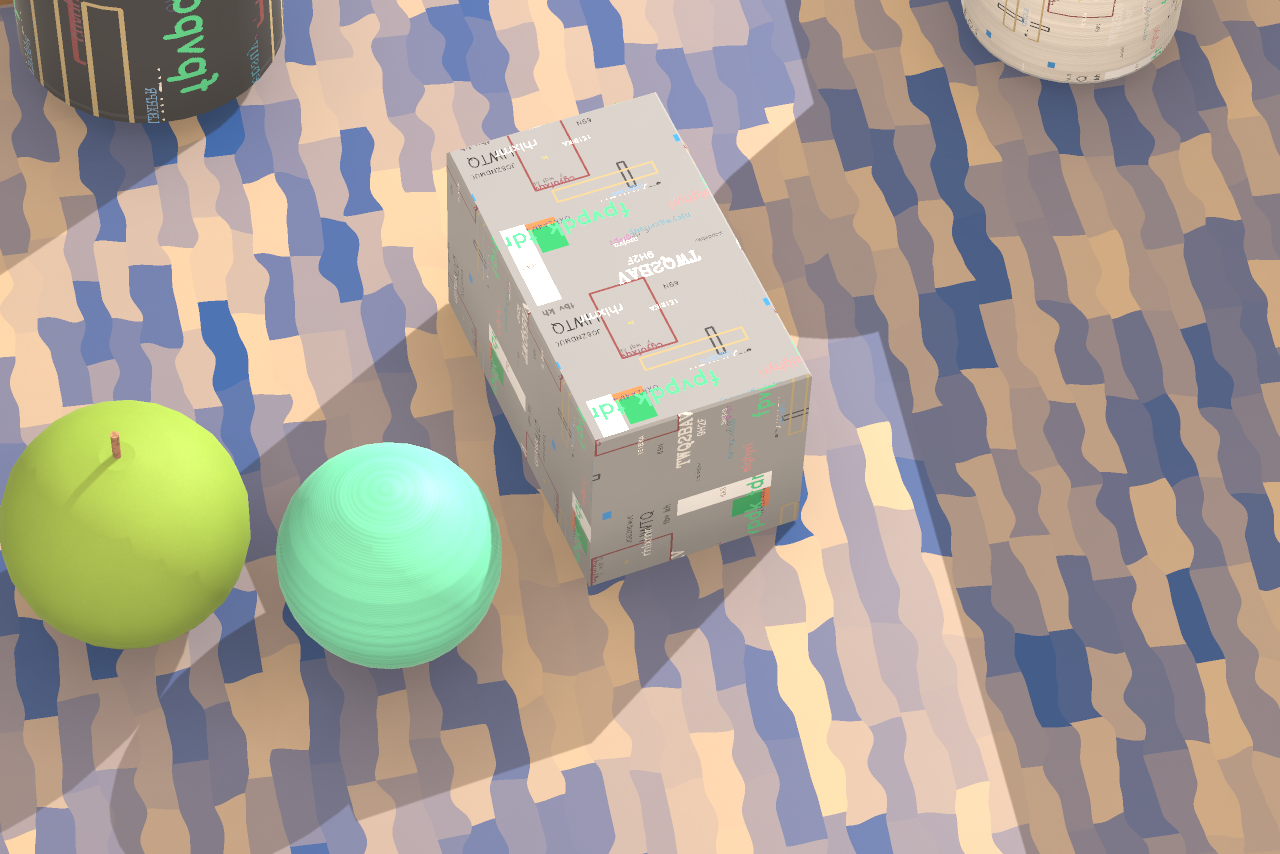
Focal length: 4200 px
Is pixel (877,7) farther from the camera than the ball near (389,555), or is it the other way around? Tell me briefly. Pixel (877,7) is the more distant one.
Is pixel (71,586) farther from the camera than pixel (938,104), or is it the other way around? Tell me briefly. Pixel (938,104) is the more distant one.
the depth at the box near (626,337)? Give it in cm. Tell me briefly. Roughly 124 cm.
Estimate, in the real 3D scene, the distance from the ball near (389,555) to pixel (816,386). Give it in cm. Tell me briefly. The distance is about 18 cm.
